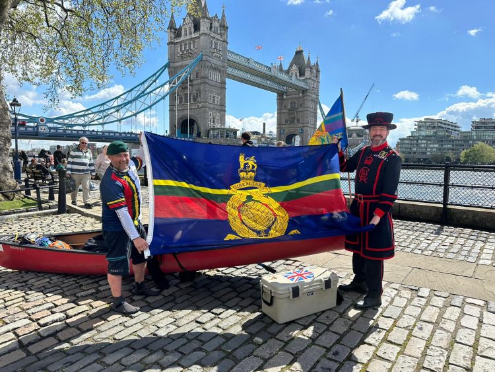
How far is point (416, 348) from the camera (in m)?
2.96
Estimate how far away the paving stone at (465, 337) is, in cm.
312.3
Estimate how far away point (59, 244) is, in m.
4.93
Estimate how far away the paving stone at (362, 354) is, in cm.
288.1
